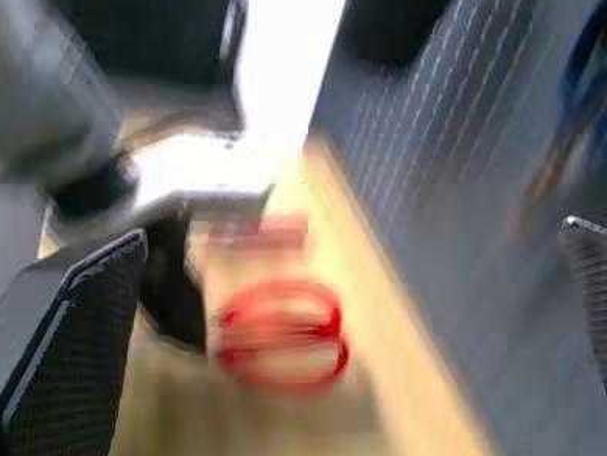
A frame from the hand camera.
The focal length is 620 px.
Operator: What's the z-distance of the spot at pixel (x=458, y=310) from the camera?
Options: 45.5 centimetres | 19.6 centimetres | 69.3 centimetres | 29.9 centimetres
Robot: 45.5 centimetres
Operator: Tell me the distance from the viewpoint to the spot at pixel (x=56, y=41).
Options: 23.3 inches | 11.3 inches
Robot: 11.3 inches
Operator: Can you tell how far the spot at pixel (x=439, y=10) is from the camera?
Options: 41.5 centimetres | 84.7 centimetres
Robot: 41.5 centimetres
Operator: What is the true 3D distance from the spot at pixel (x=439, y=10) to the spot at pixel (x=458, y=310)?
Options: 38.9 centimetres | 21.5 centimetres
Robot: 21.5 centimetres
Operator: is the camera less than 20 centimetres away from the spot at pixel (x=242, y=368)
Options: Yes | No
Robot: No
